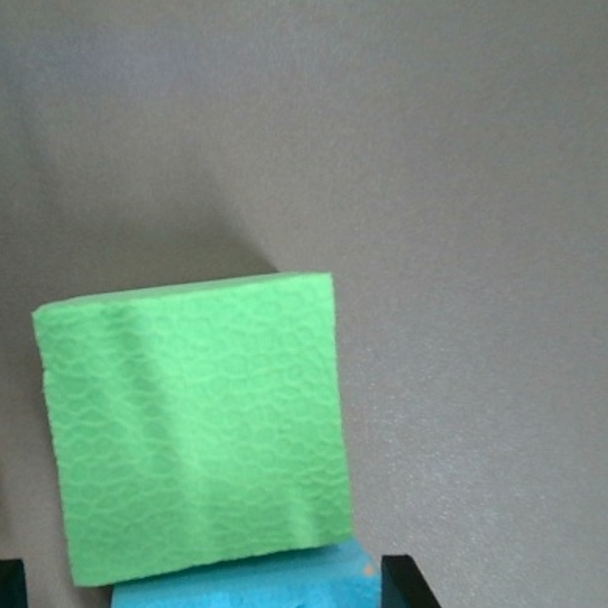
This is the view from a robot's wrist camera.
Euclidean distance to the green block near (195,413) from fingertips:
5.9 centimeters
